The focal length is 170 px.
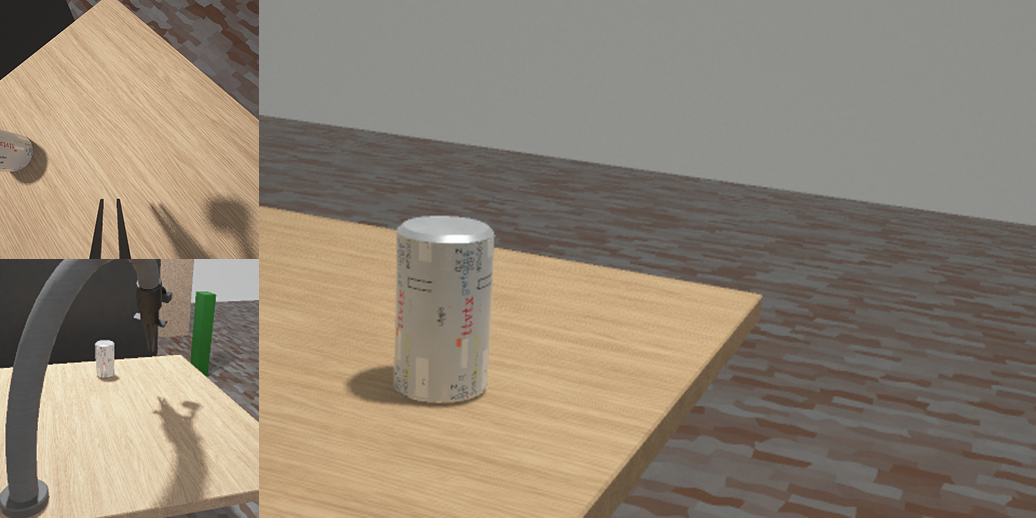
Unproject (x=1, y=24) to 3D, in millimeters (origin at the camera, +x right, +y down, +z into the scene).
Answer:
(-447, -369, 549)

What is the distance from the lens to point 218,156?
0.903 ft

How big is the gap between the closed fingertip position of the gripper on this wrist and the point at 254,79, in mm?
1098

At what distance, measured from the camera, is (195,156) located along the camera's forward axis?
277 mm

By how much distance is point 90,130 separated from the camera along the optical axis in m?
0.29

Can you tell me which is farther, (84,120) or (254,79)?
(254,79)

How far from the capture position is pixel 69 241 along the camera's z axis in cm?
25.6

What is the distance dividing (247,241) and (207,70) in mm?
909

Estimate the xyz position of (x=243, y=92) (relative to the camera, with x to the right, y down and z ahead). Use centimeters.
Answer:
(58.8, -19.3, 93.3)

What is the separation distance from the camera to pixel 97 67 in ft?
1.06

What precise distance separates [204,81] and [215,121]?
74 mm

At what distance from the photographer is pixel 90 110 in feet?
0.99

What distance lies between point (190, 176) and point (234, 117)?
0.395 feet

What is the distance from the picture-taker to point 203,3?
1.07m

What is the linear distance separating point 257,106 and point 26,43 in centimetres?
112.8

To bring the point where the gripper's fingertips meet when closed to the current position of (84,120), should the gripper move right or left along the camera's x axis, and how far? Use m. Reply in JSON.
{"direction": "left", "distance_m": 0.065}

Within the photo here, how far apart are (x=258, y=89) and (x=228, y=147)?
863mm

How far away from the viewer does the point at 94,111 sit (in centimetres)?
30.2

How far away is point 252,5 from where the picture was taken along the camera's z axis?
1047 millimetres

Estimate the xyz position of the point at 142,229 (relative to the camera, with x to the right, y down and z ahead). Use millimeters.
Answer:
(18, 151, 256)

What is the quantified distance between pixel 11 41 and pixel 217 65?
3.309ft
